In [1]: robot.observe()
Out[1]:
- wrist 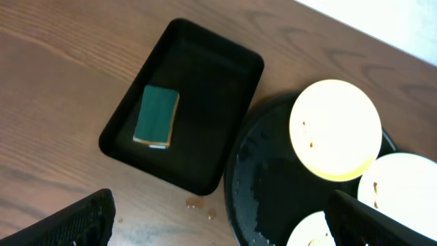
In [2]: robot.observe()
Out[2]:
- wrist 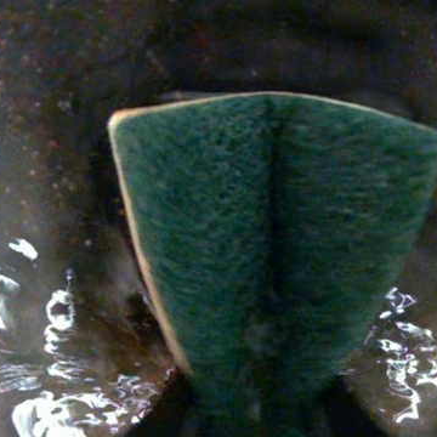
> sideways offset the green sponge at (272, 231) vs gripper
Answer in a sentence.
The side offset from the fingertips to the green sponge at (272, 231) works out to 0.4 cm to the right.
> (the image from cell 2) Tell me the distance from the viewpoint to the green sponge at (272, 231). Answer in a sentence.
Looking through the camera, the green sponge at (272, 231) is about 8.9 cm away.
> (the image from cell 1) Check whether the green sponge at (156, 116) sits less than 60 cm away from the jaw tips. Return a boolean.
true
